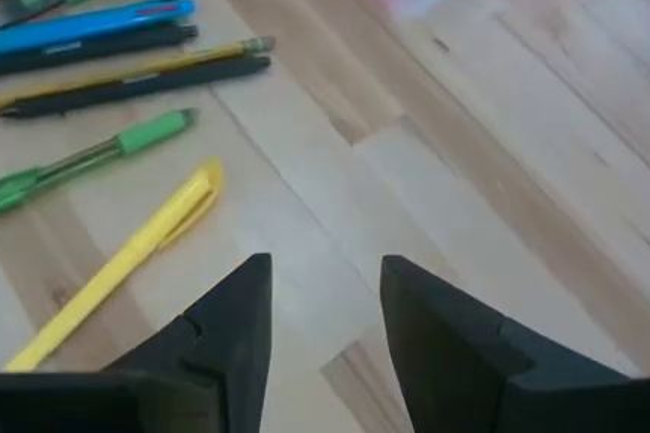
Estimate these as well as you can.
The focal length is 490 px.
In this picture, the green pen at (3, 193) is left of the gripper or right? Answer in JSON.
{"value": "left"}

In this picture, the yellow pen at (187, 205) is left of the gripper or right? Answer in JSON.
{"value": "left"}

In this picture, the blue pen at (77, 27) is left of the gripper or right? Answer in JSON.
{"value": "left"}

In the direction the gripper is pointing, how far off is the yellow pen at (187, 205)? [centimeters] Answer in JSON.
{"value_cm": 12}

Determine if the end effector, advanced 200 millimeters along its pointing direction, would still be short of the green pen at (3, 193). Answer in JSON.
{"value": false}

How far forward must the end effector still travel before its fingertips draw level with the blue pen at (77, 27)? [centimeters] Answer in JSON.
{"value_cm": 18}

